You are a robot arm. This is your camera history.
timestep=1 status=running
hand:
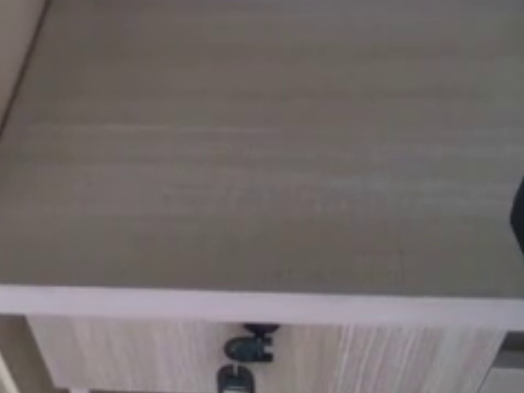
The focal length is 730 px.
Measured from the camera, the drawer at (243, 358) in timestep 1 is 43 centimetres away.
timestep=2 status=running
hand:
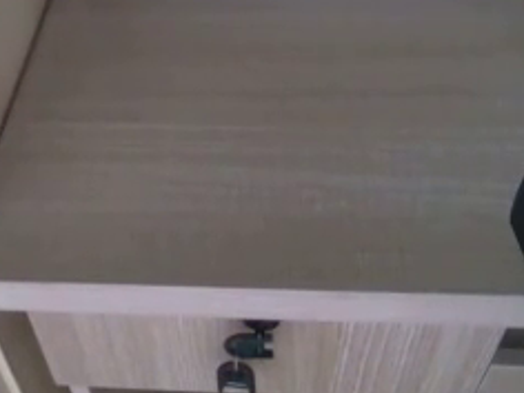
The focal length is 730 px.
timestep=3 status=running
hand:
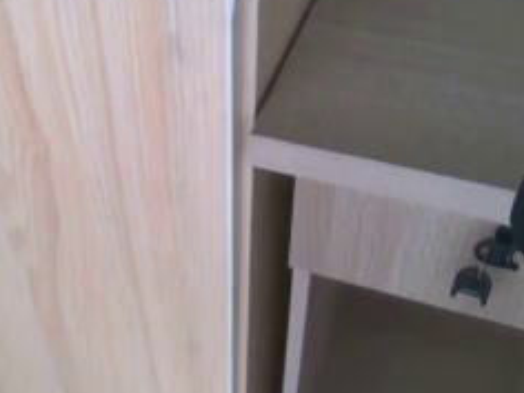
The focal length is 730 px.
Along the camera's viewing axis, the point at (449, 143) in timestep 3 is 47 centimetres out.
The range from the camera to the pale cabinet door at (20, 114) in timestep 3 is 52 centimetres.
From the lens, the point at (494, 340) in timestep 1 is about 45 centimetres away.
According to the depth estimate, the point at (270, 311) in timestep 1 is 40 centimetres from the camera.
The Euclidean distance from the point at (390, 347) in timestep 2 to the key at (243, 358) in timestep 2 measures 9 centimetres.
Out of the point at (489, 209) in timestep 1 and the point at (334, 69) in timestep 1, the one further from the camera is the point at (334, 69) in timestep 1.
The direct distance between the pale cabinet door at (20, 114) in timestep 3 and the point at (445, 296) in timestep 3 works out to 34 centimetres.
